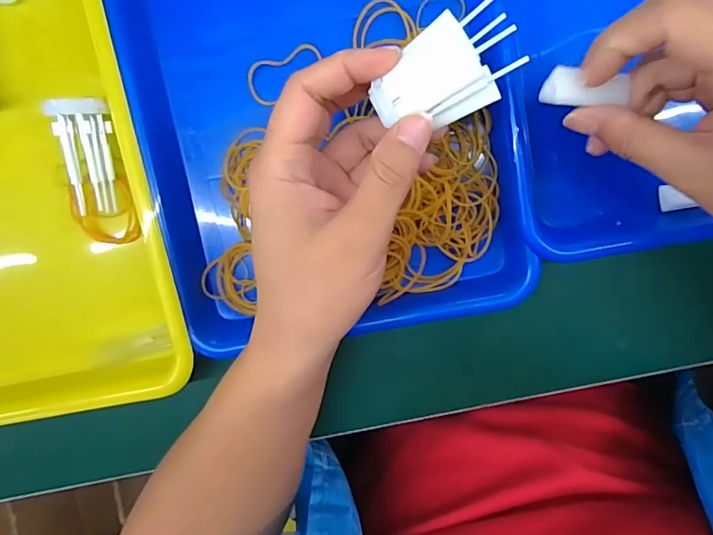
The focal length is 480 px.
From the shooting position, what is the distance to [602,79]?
8.38 inches

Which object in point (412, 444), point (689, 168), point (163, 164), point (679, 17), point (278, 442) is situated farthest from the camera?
point (412, 444)

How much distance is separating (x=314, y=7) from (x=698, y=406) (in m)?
0.432

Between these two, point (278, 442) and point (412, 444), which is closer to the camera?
point (278, 442)

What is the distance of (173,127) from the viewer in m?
0.337

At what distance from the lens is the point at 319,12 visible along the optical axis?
370 millimetres

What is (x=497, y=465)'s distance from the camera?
34.0cm

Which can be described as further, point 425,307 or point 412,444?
point 412,444

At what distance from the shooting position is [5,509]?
780 mm

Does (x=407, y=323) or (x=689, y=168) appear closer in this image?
(x=689, y=168)

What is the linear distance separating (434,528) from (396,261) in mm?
179

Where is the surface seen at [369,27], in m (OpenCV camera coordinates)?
(0.009, -0.163, 0.316)

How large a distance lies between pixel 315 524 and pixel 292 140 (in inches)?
9.23

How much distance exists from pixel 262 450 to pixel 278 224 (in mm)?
142

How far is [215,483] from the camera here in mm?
300

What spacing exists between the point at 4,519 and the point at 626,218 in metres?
0.931

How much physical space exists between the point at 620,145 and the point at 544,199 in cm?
8.9

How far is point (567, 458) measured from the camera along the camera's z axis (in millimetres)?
326

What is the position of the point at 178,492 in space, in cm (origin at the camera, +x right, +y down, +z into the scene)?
(-10.6, 13.5, 31.0)

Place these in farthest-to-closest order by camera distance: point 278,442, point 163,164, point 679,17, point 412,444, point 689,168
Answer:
point 412,444 > point 163,164 > point 278,442 > point 689,168 > point 679,17

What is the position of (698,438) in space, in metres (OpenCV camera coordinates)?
(0.245, 0.122, 0.327)

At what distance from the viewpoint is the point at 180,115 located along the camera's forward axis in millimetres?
341

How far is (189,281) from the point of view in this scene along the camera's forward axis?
0.341m
